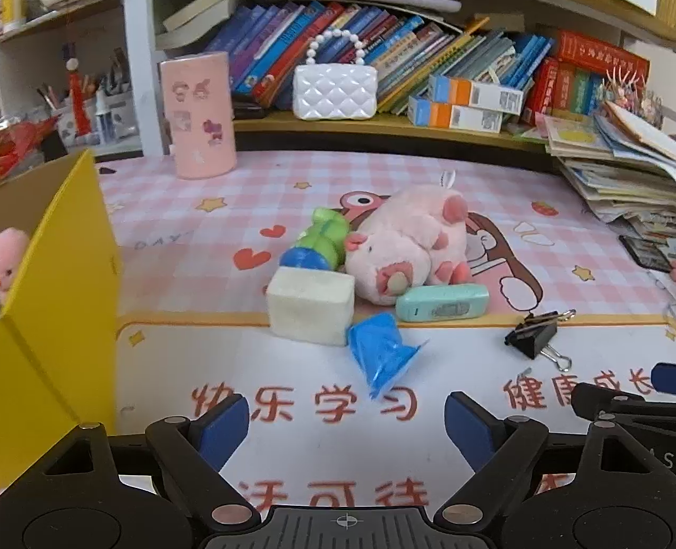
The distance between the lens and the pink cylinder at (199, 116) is 44 centimetres.
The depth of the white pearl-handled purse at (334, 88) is 54 centimetres.
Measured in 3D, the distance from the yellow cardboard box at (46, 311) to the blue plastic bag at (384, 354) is 19 centimetres.
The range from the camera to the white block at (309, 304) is 24 centimetres.
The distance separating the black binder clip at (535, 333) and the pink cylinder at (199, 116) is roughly 43 centimetres.
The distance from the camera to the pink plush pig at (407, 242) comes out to 27 centimetres.
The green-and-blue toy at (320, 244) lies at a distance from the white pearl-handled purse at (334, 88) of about 36 centimetres.
